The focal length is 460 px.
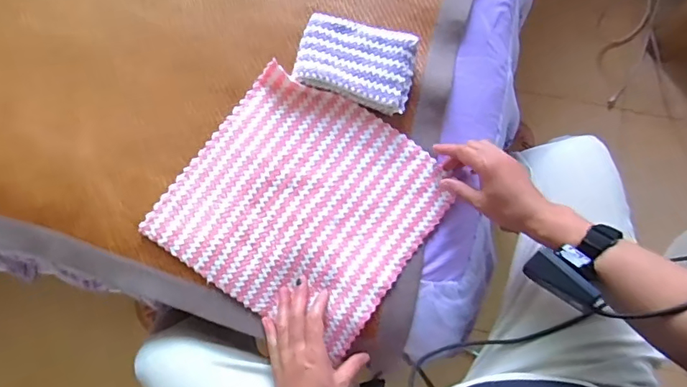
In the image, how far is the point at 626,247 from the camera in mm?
450

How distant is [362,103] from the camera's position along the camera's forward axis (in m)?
0.593

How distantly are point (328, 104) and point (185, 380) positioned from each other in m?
0.378

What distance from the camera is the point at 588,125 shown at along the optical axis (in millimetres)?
1187

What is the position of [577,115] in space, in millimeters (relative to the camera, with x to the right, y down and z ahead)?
(606, -202, 1203)

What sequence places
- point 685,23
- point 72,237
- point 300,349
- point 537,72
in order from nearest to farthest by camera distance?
point 300,349 < point 72,237 < point 685,23 < point 537,72

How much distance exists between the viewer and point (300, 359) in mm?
516

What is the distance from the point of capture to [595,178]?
0.638m

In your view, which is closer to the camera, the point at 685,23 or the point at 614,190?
the point at 614,190

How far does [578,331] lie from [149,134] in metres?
0.577

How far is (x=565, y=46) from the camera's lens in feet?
3.828

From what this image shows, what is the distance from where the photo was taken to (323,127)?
59.9 cm

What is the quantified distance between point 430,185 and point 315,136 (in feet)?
0.527

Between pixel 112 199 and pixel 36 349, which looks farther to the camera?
pixel 36 349

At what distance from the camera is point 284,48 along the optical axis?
624 mm

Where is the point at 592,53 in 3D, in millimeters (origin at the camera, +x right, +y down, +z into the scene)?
(598, -336, 1116)

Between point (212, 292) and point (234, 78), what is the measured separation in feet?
0.921

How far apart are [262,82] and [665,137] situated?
0.947 meters

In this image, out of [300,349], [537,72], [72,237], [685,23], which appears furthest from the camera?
[537,72]

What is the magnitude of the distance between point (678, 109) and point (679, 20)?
0.205 meters

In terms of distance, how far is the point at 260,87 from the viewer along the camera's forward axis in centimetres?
61.0

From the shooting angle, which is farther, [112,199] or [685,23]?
[685,23]

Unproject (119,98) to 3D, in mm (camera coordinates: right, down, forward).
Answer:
(-301, -128, 624)
